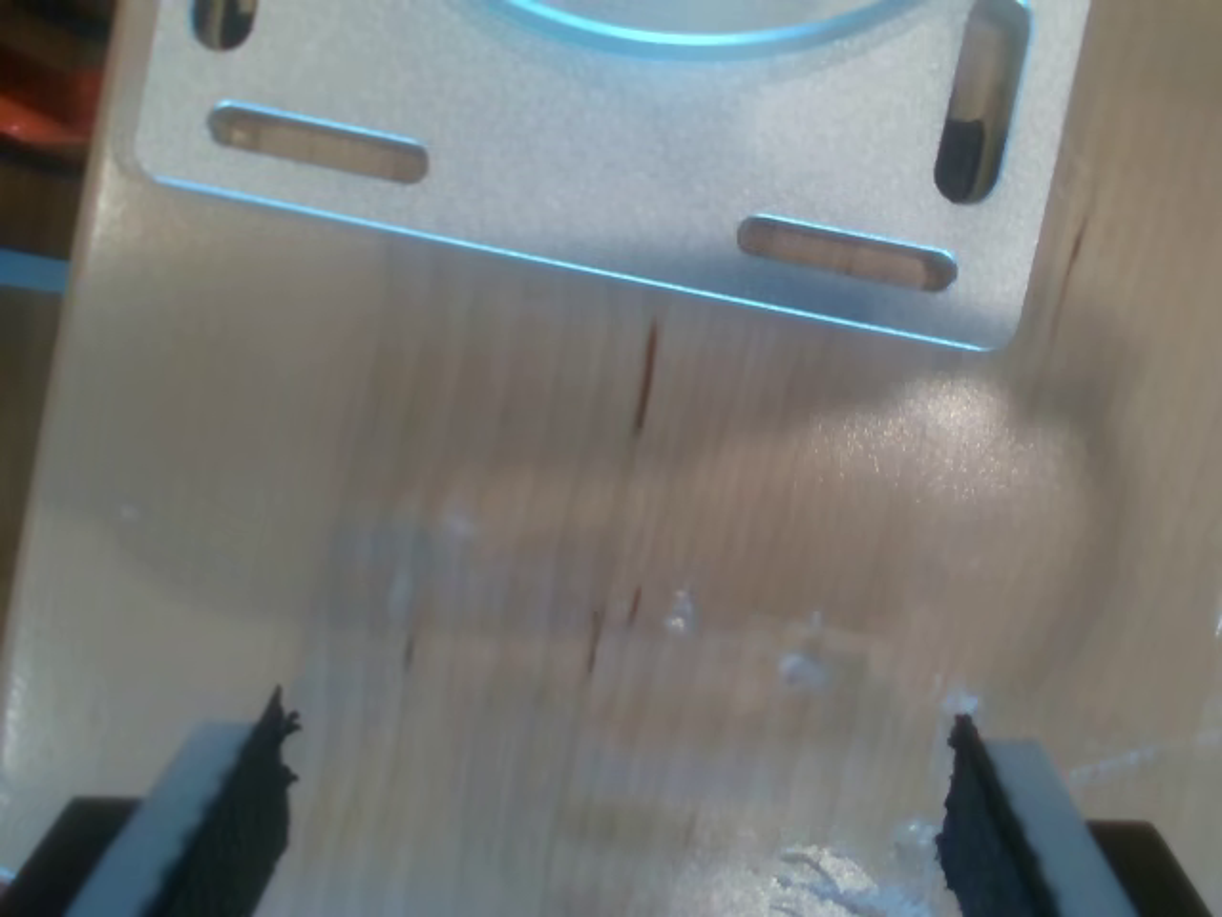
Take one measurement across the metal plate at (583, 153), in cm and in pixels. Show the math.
True size ≈ 12.4 cm
Edge pixels: (149, 173), (1051, 173)
Size in pixels = 1051 − 149 = 902 px
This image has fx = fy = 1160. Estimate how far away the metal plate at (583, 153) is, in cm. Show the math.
Distance = focal length × true size ÷ size in pixels = 1160 × 12.4 ÷ 902 = 15.9 cm
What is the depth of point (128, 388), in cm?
16.8
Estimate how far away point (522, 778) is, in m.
0.173
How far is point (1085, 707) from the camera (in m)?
0.174
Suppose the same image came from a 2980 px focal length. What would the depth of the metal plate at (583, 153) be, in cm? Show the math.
Distance = focal length × true size ÷ size in pixels = 2980 × 12.4 ÷ 902 = 41.0 cm
